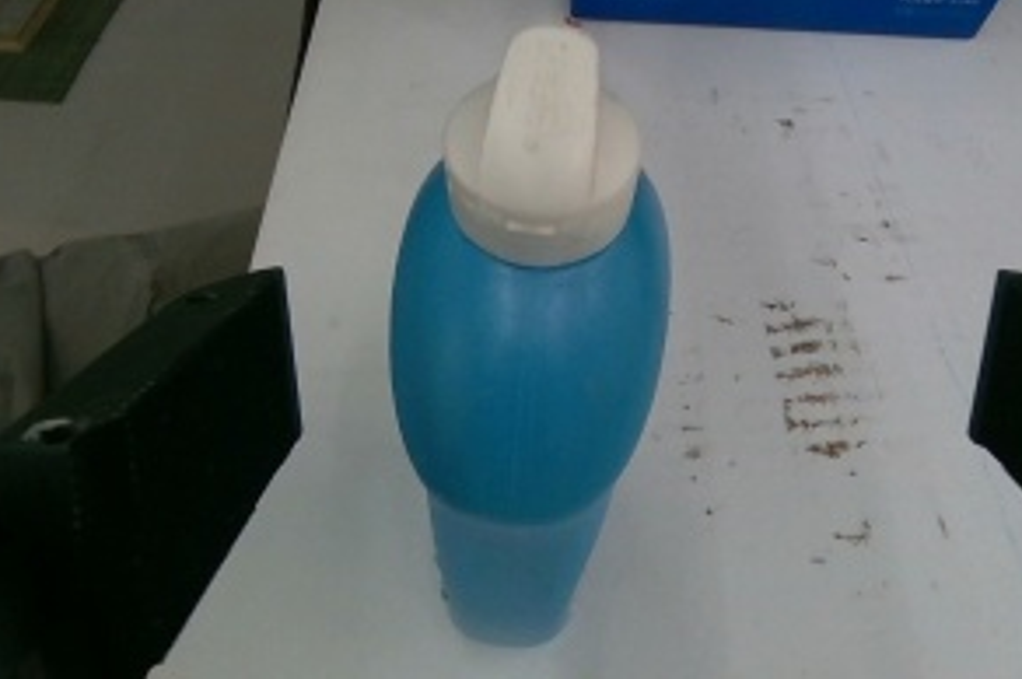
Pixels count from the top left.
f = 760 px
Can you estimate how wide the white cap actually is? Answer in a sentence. I'd estimate 0.031m.
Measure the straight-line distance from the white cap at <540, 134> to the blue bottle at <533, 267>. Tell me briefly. Roughly 0.023m in a straight line.
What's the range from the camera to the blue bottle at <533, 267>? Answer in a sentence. It's about 0.126m away.
